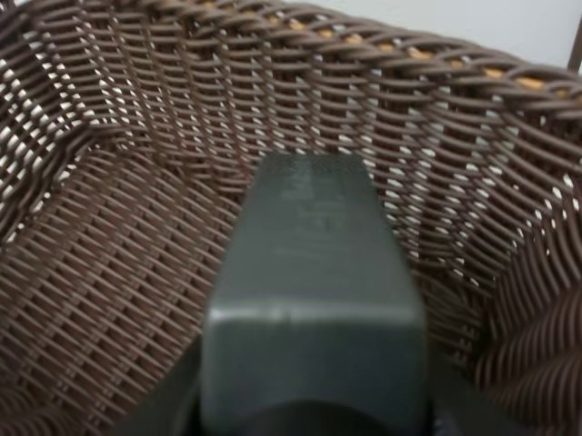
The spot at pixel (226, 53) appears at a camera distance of 0.218 meters.
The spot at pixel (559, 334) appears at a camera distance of 0.161 meters.
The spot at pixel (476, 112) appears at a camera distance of 0.185 meters.
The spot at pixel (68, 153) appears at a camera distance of 0.298 meters.
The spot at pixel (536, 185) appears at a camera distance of 0.189 meters.
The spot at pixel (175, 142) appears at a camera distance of 0.278 meters.
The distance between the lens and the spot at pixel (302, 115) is 0.222 meters.
